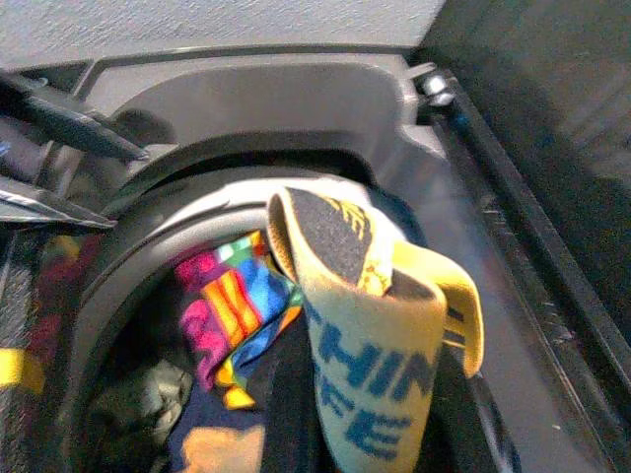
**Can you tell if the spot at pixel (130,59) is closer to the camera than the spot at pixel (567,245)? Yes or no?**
No.

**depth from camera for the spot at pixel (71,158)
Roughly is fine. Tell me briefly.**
The spot at pixel (71,158) lies at roughly 25 centimeters from the camera.

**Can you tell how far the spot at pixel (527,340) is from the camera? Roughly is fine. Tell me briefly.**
From where the picture was taken, the spot at pixel (527,340) is about 24 centimeters away.

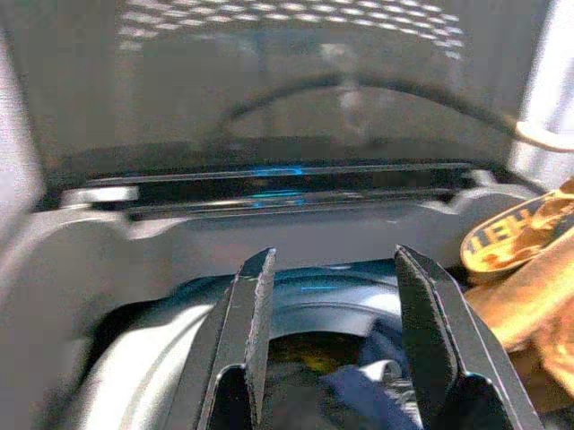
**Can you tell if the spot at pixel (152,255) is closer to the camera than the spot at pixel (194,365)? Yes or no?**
No.

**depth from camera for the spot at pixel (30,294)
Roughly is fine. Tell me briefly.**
The spot at pixel (30,294) lies at roughly 22 centimeters from the camera.

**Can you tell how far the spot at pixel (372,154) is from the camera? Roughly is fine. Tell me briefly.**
From where the picture was taken, the spot at pixel (372,154) is about 35 centimeters away.

